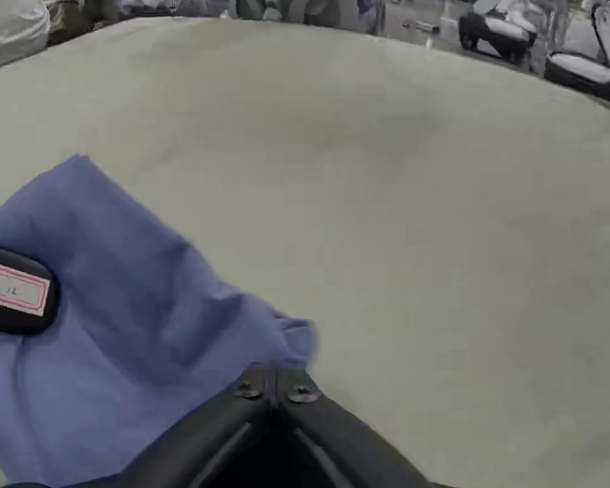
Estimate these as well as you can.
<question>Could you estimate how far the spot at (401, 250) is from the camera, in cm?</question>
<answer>About 27.7 cm.</answer>
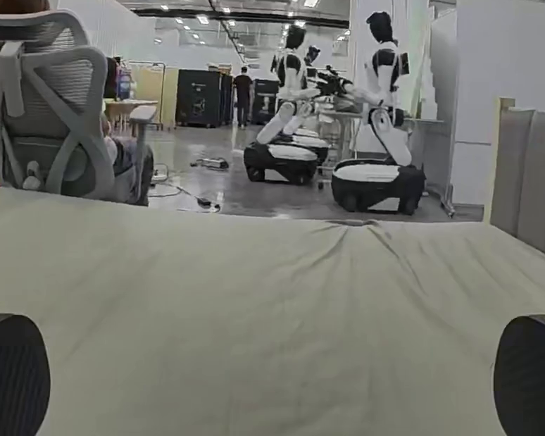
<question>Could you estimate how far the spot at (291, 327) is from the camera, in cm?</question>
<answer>About 58.4 cm.</answer>
